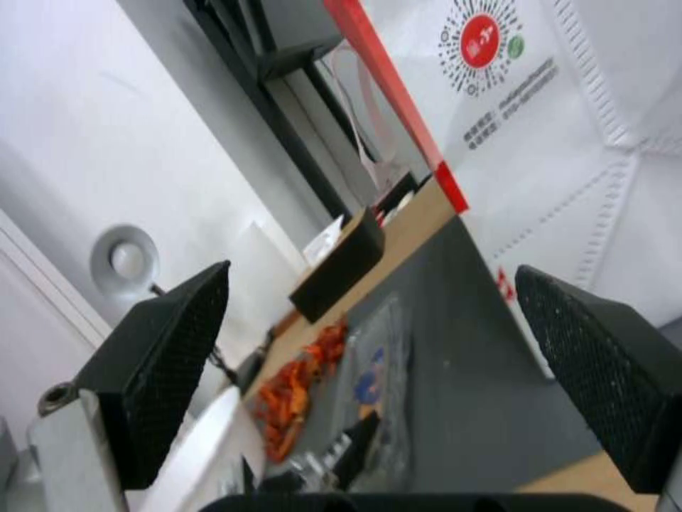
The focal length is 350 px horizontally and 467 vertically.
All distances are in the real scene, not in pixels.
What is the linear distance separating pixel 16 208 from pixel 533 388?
1346 millimetres

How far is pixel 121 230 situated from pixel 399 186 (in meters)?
0.903

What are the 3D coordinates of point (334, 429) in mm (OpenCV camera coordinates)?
(-11, 169, 457)

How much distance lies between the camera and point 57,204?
1017 millimetres

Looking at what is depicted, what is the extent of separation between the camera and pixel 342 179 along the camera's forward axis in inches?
48.73

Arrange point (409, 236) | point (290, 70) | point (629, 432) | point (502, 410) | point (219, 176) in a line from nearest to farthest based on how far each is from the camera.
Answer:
point (629, 432) → point (502, 410) → point (409, 236) → point (219, 176) → point (290, 70)

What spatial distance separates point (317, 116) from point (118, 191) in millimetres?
684

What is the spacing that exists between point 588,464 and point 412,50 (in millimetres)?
224

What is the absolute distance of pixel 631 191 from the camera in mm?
207

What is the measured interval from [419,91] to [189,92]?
0.821m

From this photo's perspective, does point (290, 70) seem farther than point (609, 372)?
Yes

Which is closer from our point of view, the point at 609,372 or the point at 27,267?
the point at 609,372

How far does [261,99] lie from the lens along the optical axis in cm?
94.5

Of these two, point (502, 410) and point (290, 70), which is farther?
point (290, 70)

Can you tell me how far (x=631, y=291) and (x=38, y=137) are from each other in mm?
1304

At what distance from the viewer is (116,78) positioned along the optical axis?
861 millimetres

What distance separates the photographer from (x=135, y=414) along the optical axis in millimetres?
68

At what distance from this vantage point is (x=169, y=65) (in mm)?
851

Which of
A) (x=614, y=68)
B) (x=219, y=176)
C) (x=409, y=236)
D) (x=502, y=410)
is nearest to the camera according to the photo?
(x=614, y=68)

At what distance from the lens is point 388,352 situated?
1.523ft

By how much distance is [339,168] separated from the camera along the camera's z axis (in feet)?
4.094

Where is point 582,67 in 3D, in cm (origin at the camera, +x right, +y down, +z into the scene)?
(13.5, -8.1, 19.1)

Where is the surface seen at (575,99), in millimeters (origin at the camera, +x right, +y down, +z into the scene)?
(135, -70, 198)
